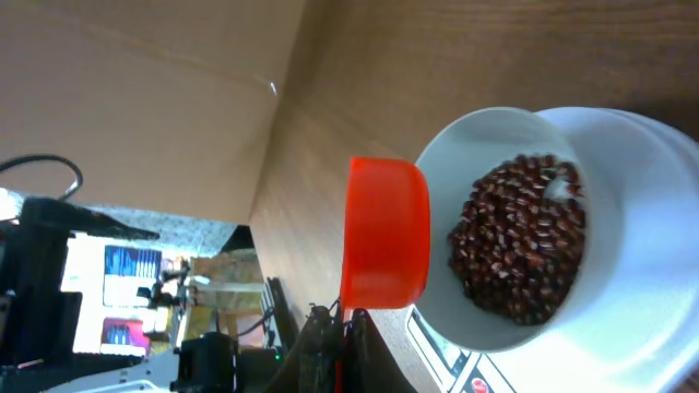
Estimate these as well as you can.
Not the pixel distance, the real one: how far is point 685,259 from point 350,361, in centimeters?
14.8
Camera-to-point 117,42 range, in centimeters?
75.7
Which object lies further away from the lens, point 685,259 or point 664,116?
point 664,116
In this picture, how far from the camera is point 601,66, in centimeters?
21.6
